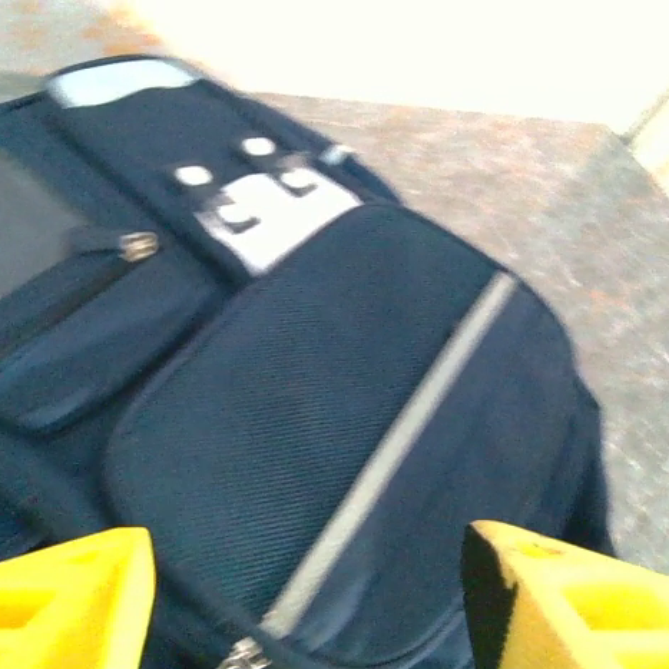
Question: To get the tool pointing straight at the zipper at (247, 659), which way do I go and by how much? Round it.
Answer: left by 1 inch / down by 5 inches

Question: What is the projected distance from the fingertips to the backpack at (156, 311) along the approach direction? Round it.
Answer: 7 inches

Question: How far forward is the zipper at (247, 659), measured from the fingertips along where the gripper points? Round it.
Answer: 3 inches

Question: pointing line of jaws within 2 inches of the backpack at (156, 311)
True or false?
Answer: false

